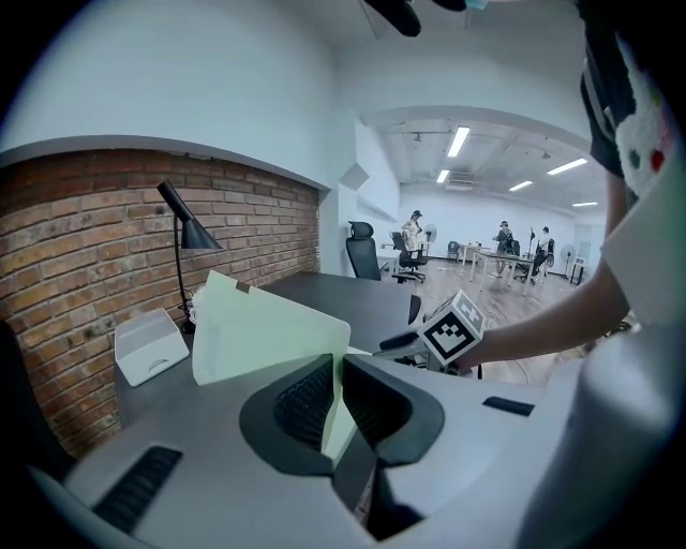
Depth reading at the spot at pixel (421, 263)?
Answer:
3.40 metres
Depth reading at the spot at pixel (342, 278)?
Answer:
1.11 metres
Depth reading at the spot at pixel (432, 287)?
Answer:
2.98 metres
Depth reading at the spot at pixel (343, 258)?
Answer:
1.48 metres
